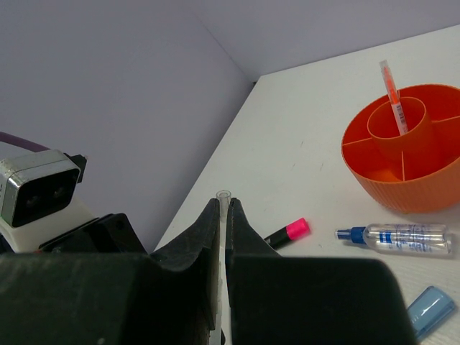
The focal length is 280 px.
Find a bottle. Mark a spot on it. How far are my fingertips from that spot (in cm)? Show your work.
Where the fingertips would meet: at (225, 206), depth ~ 14.9 cm
Bottle: at (427, 240), depth ~ 31.4 cm
Forward = object depth - fingertip depth = 31.4 - 14.9 = 16.5 cm
Right of the fingertips ~ 22.1 cm
Down from the fingertips ~ 6.0 cm
Distance = sqrt(forward**2 + right**2 + down**2) = sqrt(16.5**2 + 22.1**2 + 6.0**2) = 28.2 cm
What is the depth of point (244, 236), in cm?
9.3
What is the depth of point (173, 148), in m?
0.790
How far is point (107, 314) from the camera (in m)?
0.030
